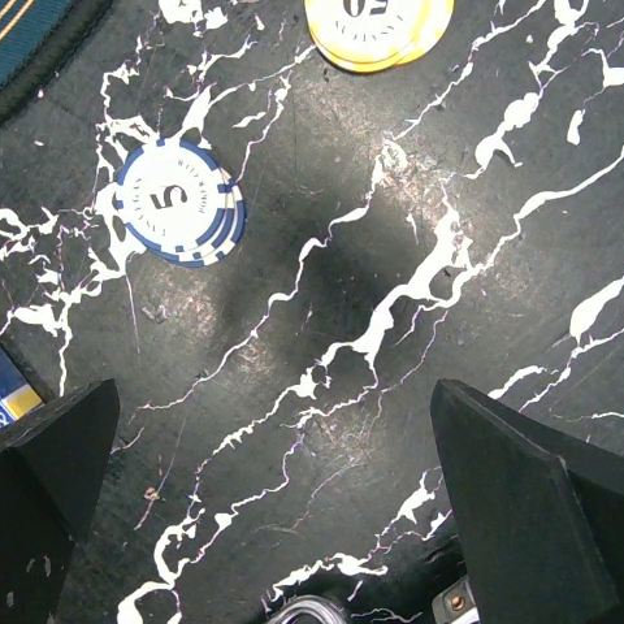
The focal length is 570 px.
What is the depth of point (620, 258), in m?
0.20
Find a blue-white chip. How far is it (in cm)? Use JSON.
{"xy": [174, 198], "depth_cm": 20.0}
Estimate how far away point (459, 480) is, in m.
0.13
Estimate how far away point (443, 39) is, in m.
0.19
